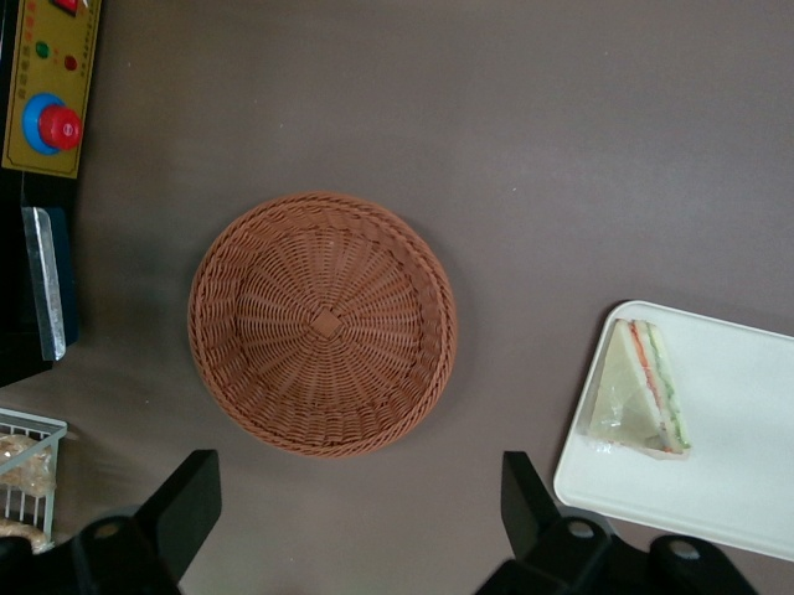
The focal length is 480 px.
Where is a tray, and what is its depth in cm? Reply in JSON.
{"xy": [726, 495], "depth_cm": 57.3}
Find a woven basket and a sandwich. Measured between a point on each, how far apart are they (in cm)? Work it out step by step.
Woven basket: pixel (324, 325), depth ≈ 55.5 cm
Sandwich: pixel (635, 409), depth ≈ 56.0 cm
Gap across the image ≈ 37.6 cm
Depth gap = 56.0 - 55.5 = 0.5 cm
Straight-line distance = √(gap across the image² + depth gap²) = √(37.6² + 0.5²) = 37.6 cm
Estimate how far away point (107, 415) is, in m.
0.61
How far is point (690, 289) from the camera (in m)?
0.54
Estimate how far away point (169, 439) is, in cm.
60.8
